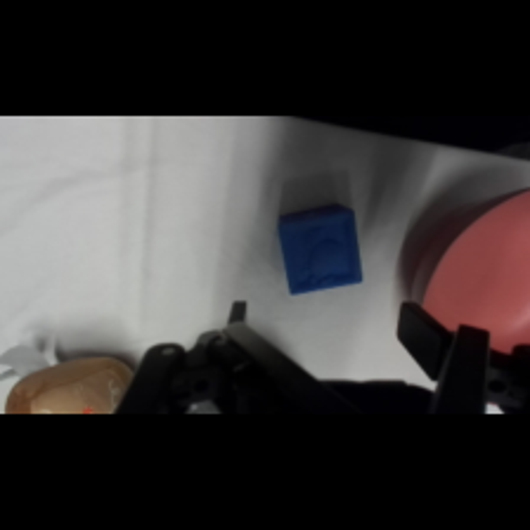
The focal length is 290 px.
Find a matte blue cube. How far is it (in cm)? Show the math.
Position in the image: (320, 247)
Opposite edges: (286, 255), (355, 243)
Apparent span = √((355 − 286)² + (255 − 243)²) = 70 px
Actual span ≈ 5.2 cm
Distance = focal length × actual span ÷ apparent span = 290 × 5.2 ÷ 70 = 21.5 cm
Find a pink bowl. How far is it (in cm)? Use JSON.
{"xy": [483, 282], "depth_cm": 26.1}
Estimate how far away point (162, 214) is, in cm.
25.8
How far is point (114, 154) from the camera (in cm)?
24.5
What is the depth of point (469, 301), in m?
0.266
